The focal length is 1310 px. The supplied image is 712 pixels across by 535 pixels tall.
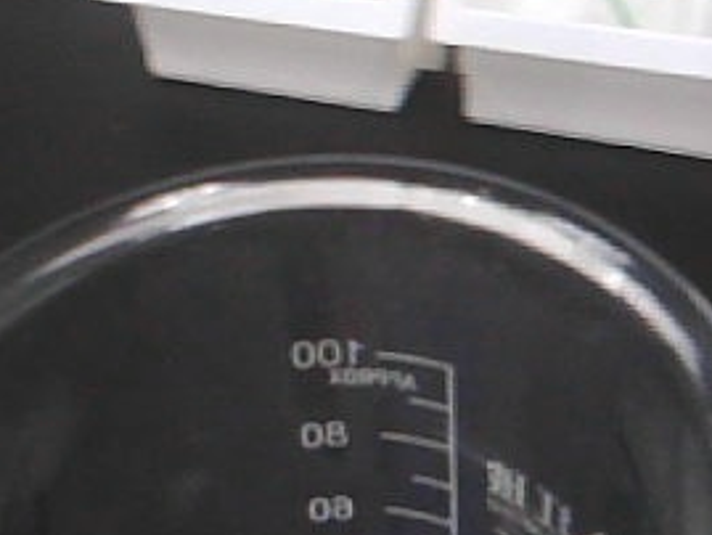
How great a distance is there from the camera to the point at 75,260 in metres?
0.116

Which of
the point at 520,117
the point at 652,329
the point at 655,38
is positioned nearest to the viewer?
the point at 652,329

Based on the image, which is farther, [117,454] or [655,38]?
[655,38]

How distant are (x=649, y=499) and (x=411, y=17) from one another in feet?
1.539

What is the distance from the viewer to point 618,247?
0.386ft

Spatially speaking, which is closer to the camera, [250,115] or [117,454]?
[117,454]

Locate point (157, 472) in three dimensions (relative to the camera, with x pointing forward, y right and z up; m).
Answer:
(0.129, -0.019, -0.020)

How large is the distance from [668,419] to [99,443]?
0.167 ft

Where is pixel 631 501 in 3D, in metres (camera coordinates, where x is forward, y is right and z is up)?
(0.116, 0.024, -0.020)

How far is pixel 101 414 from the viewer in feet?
0.398

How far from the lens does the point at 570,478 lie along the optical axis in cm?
12.4

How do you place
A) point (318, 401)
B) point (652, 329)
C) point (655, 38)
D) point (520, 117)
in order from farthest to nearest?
point (520, 117)
point (655, 38)
point (318, 401)
point (652, 329)

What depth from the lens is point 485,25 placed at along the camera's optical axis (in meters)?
0.554

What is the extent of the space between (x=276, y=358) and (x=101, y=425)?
0.74 inches

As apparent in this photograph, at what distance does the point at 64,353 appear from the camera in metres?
0.116

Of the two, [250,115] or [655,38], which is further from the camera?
[250,115]

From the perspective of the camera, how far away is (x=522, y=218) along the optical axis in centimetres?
11.9

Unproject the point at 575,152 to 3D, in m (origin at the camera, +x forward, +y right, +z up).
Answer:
(0.584, 0.098, 0.052)

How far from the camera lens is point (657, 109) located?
0.568m

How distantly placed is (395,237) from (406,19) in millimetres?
451

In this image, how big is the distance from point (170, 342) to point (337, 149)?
0.461 m

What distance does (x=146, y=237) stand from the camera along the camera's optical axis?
11.9 cm
